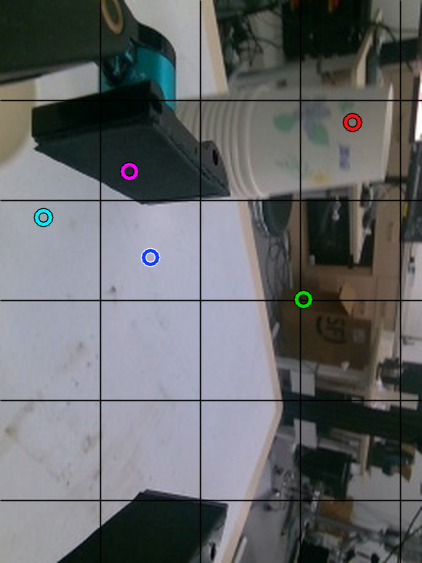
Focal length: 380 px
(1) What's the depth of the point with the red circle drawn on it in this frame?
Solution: 22.2cm
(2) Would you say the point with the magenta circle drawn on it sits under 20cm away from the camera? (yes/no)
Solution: yes
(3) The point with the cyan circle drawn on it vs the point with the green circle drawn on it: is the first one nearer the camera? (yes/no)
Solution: yes
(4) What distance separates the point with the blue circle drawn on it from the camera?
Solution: 33.5cm
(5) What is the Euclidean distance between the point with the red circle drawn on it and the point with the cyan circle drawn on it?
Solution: 18.9cm
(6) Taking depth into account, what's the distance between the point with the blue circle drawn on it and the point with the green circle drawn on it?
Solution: 260.1cm
